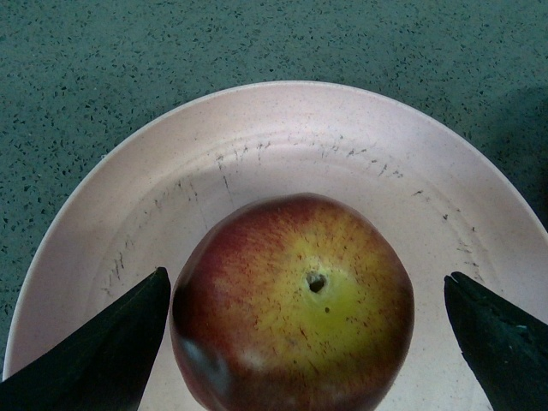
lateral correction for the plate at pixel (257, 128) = left
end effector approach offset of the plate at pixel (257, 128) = 91 mm
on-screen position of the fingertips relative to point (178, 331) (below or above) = above
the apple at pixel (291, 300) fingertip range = 17 mm
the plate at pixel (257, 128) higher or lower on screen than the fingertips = higher
